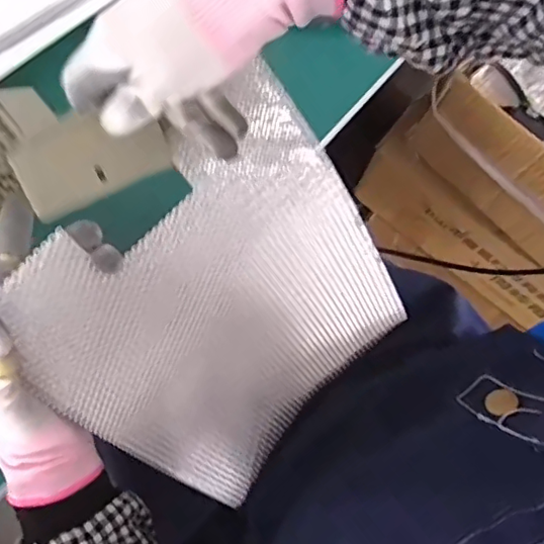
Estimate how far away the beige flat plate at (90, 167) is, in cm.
33.7
